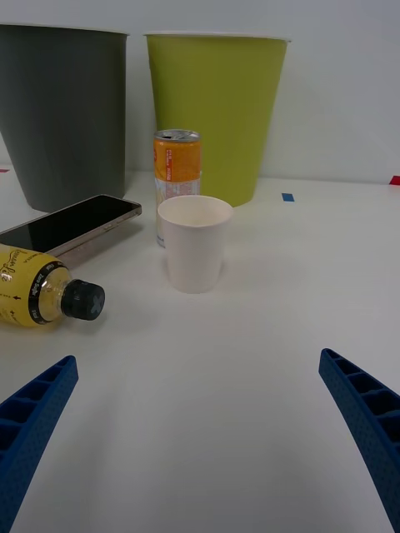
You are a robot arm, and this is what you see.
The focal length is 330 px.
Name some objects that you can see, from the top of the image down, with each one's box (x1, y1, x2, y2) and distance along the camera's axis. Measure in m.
dark gray trash bin: [0, 25, 127, 212], 0.385 m
green trash bin: [146, 32, 288, 206], 0.411 m
orange beverage can: [153, 129, 202, 247], 0.343 m
white paper cup: [158, 195, 233, 293], 0.284 m
black smartphone: [0, 195, 142, 257], 0.344 m
yellow plastic bottle: [0, 244, 105, 326], 0.248 m

